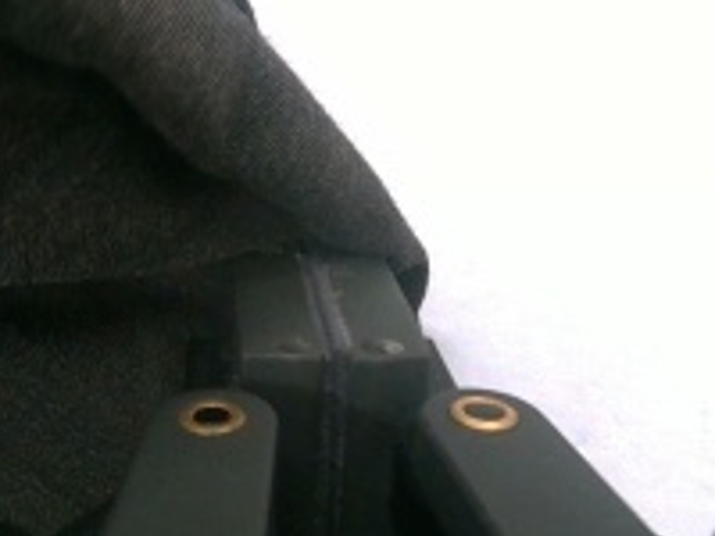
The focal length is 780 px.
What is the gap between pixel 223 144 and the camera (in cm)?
9.5

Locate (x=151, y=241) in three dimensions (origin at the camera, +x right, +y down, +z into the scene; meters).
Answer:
(-0.029, -0.004, 0.107)

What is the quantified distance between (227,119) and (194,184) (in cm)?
1.5

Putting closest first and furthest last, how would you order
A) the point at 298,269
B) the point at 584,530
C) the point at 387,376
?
1. the point at 584,530
2. the point at 387,376
3. the point at 298,269

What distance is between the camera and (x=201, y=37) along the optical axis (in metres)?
0.09

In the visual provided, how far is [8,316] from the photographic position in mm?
111

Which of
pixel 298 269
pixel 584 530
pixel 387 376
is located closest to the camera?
pixel 584 530

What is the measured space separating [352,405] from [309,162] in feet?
0.11

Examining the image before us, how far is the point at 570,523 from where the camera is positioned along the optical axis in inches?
2.44

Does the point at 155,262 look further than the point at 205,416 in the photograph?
Yes

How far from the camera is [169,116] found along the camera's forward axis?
0.09 metres

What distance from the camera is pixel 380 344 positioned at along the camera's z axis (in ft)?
0.28

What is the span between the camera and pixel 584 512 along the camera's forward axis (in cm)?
6.3

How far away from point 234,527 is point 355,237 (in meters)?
0.06

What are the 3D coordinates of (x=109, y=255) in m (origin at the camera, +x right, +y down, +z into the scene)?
(-0.035, -0.002, 0.105)

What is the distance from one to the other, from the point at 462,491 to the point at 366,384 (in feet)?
0.06

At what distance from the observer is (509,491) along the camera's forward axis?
0.07 m

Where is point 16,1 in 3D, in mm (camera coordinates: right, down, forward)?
(-36, -28, 79)

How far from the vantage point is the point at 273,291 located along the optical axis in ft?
0.32

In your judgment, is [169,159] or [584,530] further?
[169,159]

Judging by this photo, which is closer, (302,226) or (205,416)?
(205,416)

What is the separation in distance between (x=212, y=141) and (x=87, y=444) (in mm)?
49
